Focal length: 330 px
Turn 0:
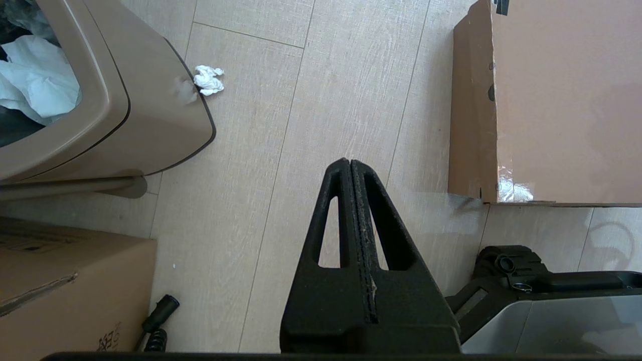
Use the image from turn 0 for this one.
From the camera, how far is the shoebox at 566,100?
48.9 cm
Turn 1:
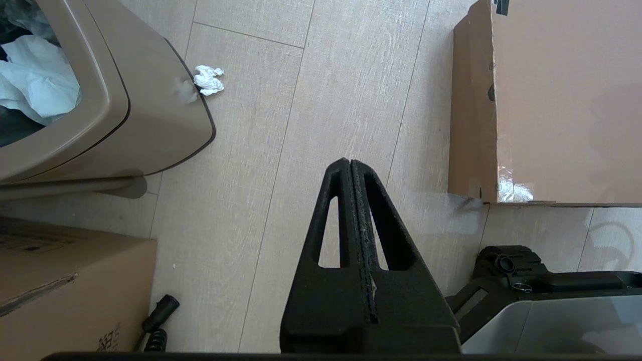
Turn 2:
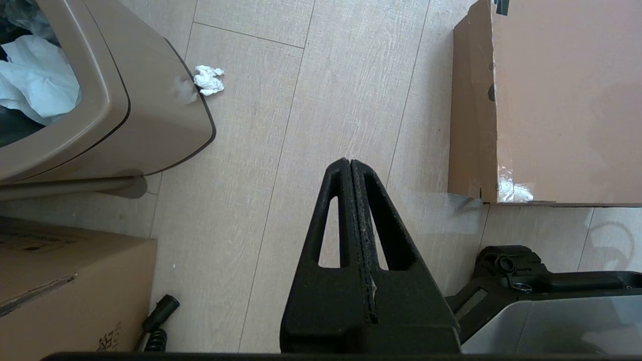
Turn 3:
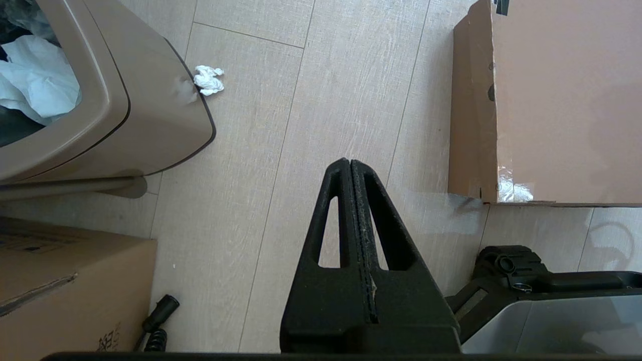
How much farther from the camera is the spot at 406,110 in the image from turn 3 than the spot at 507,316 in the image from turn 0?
25.2 cm
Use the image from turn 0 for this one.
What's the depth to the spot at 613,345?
42.9 cm
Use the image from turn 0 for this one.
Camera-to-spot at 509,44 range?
49.3 cm
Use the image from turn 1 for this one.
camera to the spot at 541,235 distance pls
66.7 cm
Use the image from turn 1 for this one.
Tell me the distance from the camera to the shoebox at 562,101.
48.9 cm
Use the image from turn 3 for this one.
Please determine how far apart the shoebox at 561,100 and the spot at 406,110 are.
25.8 cm
